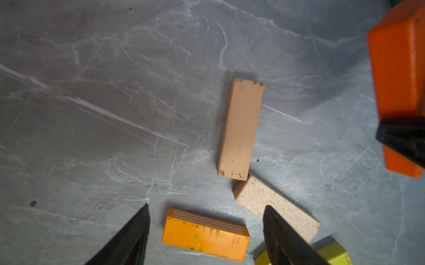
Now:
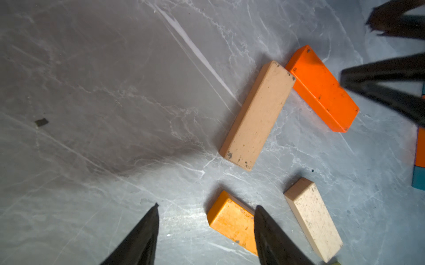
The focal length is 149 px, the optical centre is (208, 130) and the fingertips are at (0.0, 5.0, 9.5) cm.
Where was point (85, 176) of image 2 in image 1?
[70, 228]
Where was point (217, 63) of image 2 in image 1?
[121, 110]
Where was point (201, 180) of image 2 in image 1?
[149, 205]
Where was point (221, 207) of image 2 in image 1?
[165, 225]
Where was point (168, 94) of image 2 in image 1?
[97, 153]
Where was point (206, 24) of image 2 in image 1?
[99, 86]
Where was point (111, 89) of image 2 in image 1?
[59, 166]
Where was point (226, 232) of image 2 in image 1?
[178, 243]
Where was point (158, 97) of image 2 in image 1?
[91, 157]
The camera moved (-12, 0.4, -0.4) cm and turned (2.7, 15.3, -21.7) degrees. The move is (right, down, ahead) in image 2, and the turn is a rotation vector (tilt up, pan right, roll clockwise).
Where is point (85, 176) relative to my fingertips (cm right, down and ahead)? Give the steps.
Match in image 1: (70, 228)
Lens distortion: small
Without the rotation = (70, 228) rotated by (-2.7, -15.3, 21.7) degrees = (-88, 188)
Disparity in x = -88 - 85 = -173 px
Pixels from centre = -88 - 208 = -296 px
Depth = (focal length * move right - pixels from centre * move ahead) / disparity = (149 * (-12) - (-296) * (-0.4)) / (-173) = (-1788 - 118.4) / (-173) = -1906.4 / (-173) = 11.0 cm
Right of the camera: about -9.0 cm
Down from the camera: about 3.2 cm
From the fingertips = (right, down, depth) - fingertips = (-9.0, 3.2, 11.0) - (0.0, 5.0, 9.5) = (-9.0, -1.8, 1.5) cm
Between the fingers? no
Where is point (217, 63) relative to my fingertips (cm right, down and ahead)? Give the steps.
Match in image 1: (121, 110)
Lens distortion: small
Without the rotation = (121, 110) rotated by (-2.7, -15.3, 21.7) degrees = (75, 68)
Disparity in x = 75 - 217 = -142 px
Pixels from centre = 75 - 208 = -133 px
Depth = (focal length * move right - pixels from centre * move ahead) / disparity = (149 * (-12) - (-133) * (-0.4)) / (-142) = (-1788 - 53.2) / (-142) = -1841.2 / (-142) = 13.0 cm
Right of the camera: about 0.8 cm
Down from the camera: about -5.5 cm
From the fingertips = (right, down, depth) - fingertips = (0.8, -5.5, 13.0) - (0.0, 5.0, 9.5) = (0.8, -10.5, 3.5) cm
Between the fingers? no
